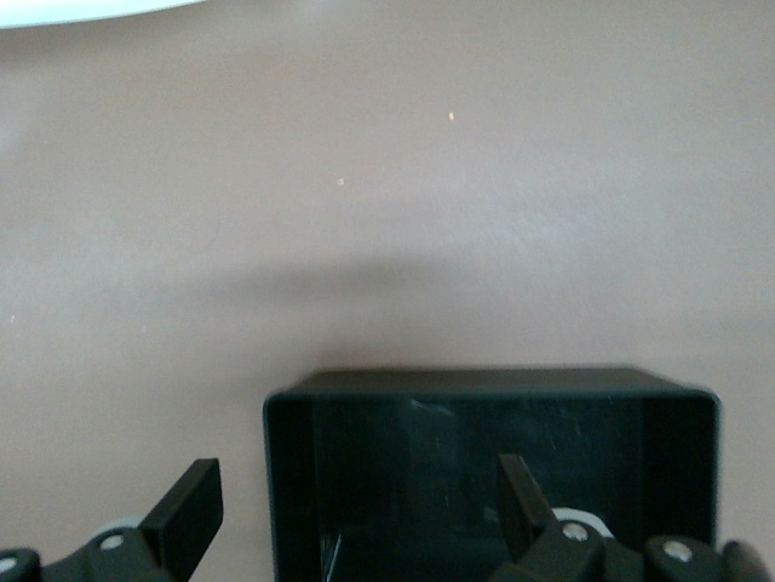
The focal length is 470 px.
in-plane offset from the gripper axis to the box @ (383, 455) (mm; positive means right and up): (6, -122)
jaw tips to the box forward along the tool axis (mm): 260
